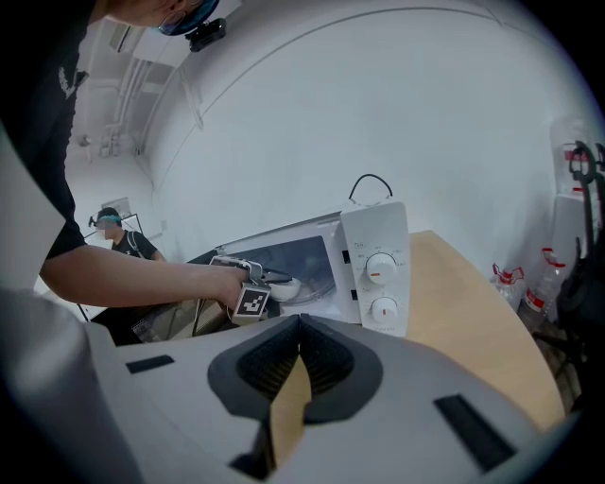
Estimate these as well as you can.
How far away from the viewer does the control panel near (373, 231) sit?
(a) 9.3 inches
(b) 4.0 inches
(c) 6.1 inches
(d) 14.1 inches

c

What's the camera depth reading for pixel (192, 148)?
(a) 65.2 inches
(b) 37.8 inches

b

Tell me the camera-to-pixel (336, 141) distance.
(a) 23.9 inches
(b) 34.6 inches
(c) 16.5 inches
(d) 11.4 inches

a

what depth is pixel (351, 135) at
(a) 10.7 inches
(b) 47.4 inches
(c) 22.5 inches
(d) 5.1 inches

c

